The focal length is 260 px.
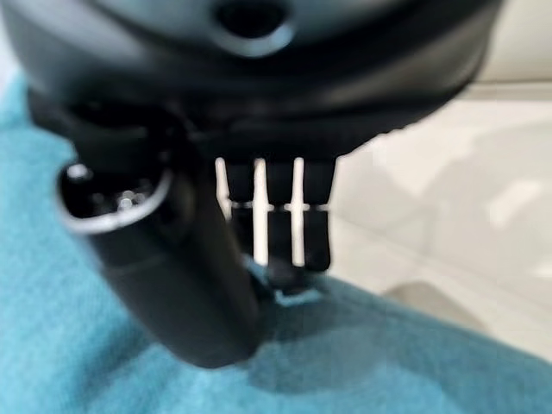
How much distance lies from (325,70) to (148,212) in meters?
0.051

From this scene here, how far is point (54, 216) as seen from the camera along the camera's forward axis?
0.142m

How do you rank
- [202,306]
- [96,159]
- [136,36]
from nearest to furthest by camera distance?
1. [136,36]
2. [96,159]
3. [202,306]

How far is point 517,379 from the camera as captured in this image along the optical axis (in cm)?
10.1

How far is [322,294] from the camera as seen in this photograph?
0.137 meters

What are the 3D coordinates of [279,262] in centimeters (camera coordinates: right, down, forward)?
(0.3, 2.3, 13.0)

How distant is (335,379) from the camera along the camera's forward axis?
0.365 feet

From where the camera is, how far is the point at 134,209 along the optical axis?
63mm

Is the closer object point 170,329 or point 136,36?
point 136,36

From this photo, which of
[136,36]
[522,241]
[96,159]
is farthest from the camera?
[522,241]

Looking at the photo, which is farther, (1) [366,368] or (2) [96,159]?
(1) [366,368]

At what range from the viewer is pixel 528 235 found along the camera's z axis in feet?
0.747

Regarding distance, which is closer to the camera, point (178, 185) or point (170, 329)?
point (178, 185)

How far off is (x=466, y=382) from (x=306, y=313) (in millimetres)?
70

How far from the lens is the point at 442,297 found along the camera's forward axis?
27.1 centimetres

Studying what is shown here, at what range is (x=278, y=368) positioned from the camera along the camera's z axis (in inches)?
4.51

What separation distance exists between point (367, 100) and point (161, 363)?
12.3cm

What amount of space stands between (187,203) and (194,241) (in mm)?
12

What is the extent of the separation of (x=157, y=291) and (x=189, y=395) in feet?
0.183

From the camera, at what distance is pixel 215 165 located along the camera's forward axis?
0.286ft

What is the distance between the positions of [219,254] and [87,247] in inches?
1.40

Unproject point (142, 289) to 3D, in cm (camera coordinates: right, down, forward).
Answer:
(-4.0, 2.2, 7.9)

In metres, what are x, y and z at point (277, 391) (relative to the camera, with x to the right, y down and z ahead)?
(0.001, 0.074, 0.110)
